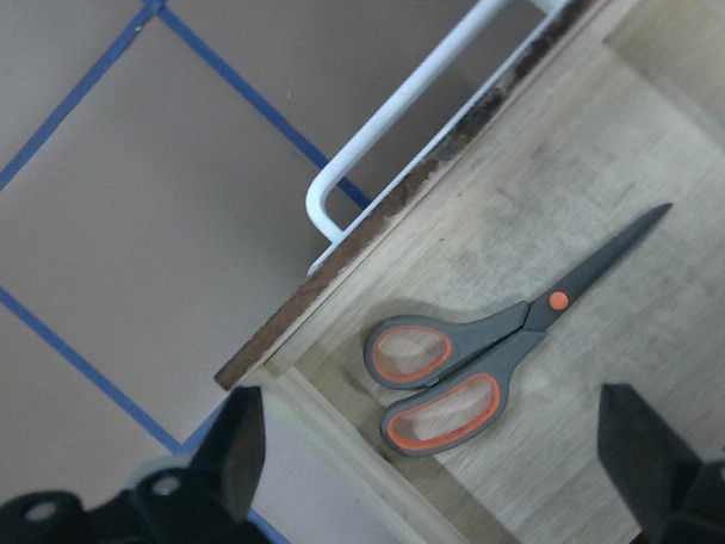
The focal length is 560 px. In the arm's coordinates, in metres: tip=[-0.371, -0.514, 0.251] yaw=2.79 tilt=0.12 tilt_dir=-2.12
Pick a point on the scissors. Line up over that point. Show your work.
Scissors: pixel (462, 364)
Going straight down, the gripper lands at: (414, 309)
Offset right in the image ≈ 0.024 m
Offset up in the image ≈ -0.027 m
Image right, in the arm's axes = (cos(yaw), sin(yaw)) = (cos(2.79), sin(2.79)) = (-0.939, 0.344)
Image up, in the arm's axes = (-sin(yaw), cos(yaw)) = (-0.344, -0.939)
Move = offset right * image right + offset up * image up = 0.024 * (-0.939, 0.344) + (-0.027) * (-0.344, -0.939) = (-0.013, 0.034) m
Goal = tip + move = (-0.371, -0.514) + (-0.013, 0.034) = (-0.384, -0.480) m
Distance to move = sqrt((-0.013)^2 + 0.034^2) = 0.036 m
Lined up before moving (within 0.02 m)? 0.036 >= 0.02, so no
